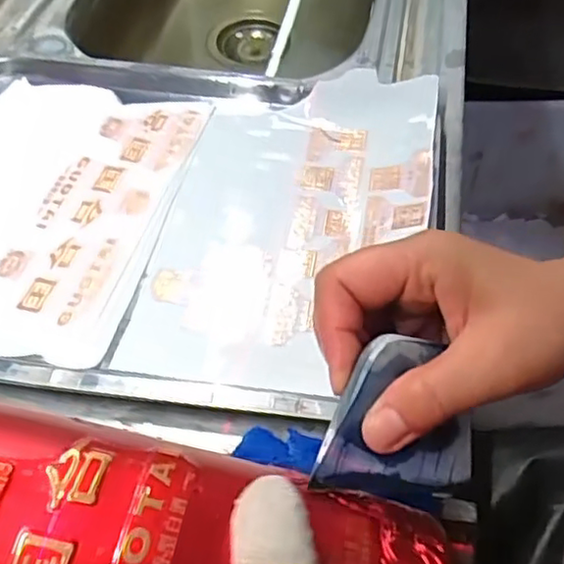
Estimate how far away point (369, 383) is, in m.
0.248
